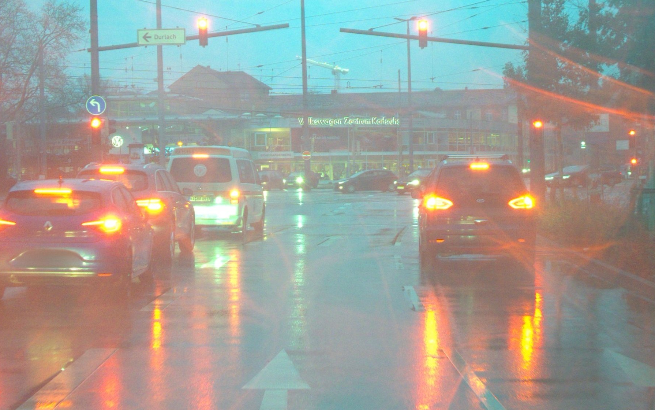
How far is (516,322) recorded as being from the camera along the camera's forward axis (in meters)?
19.3

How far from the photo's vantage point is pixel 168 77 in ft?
128

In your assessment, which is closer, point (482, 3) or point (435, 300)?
point (482, 3)

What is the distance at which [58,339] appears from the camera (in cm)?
1422

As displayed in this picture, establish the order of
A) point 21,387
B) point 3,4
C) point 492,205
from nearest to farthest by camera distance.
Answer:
point 21,387, point 492,205, point 3,4

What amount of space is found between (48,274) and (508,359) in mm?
7889

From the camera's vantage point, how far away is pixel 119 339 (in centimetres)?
1437

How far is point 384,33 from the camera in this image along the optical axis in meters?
39.3

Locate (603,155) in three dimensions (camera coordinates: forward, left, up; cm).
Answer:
(1471, -324, 57)

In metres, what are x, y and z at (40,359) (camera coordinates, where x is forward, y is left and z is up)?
(14.21, 3.24, -1.73)

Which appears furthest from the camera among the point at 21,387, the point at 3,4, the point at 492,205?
the point at 3,4

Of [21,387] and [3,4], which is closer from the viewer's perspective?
[21,387]

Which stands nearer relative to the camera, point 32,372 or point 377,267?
point 32,372

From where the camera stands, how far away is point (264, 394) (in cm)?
901

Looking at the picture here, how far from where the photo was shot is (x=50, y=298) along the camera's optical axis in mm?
14254

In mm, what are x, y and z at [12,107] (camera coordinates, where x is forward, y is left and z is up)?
(38468, 9668, 2970)

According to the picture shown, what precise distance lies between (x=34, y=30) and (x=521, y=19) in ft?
85.9

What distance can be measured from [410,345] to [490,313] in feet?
4.35

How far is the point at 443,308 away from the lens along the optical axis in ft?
63.9

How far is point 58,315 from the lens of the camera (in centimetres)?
1416

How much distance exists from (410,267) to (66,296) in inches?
266

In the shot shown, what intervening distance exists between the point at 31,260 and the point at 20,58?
25739 mm

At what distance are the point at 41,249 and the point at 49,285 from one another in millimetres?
418
